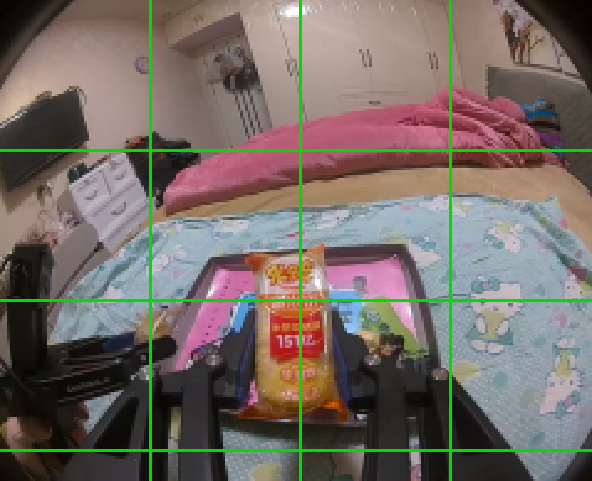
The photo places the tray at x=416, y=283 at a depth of 9.5 inches.
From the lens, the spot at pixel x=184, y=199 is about 24.9 inches away.
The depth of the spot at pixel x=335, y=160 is 22.2 inches.
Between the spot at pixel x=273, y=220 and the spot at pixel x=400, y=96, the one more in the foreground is the spot at pixel x=273, y=220.
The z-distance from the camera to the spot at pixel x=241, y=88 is 95.9 inches.
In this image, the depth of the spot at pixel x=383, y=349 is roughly 6.7 inches.
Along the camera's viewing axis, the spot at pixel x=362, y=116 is 38.3 inches out.
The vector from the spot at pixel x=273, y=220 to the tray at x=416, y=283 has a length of 12.4 inches.
